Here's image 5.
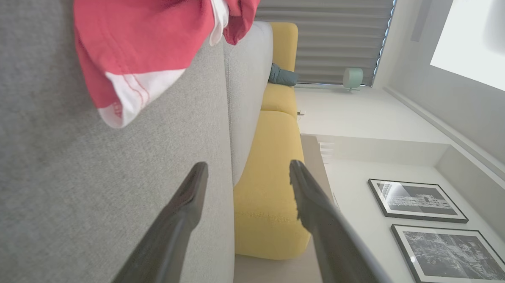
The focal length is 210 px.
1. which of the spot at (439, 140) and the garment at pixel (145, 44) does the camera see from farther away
the spot at (439, 140)
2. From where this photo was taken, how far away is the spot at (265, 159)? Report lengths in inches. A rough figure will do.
44 inches
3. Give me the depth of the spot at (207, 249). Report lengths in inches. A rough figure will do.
12 inches
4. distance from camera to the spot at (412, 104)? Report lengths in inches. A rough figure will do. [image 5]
112 inches
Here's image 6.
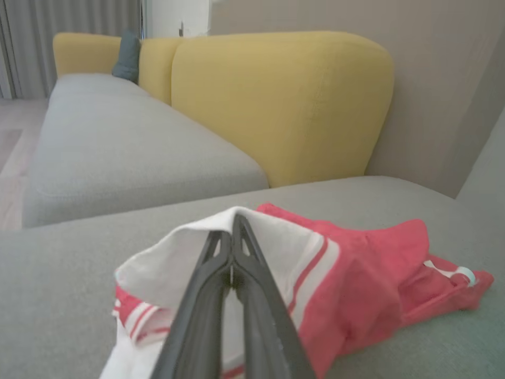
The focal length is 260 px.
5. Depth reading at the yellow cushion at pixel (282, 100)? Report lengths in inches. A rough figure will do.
27 inches
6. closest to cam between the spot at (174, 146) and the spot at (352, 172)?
the spot at (174, 146)
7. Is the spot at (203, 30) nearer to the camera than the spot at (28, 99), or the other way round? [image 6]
the spot at (203, 30)
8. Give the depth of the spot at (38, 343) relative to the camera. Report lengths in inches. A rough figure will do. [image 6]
7 inches
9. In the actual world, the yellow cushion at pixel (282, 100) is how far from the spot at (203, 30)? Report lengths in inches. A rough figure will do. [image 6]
55 inches
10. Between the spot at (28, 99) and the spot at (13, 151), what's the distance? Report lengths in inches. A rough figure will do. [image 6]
72 inches
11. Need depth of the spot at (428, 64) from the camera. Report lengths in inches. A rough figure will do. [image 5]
108 inches
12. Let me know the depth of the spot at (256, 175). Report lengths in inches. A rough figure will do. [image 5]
40 inches
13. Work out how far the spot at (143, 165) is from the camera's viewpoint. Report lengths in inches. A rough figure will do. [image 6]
22 inches
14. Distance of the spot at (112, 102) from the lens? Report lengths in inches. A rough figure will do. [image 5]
4 inches
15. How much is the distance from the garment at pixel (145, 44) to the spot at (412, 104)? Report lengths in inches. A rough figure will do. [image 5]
140 inches
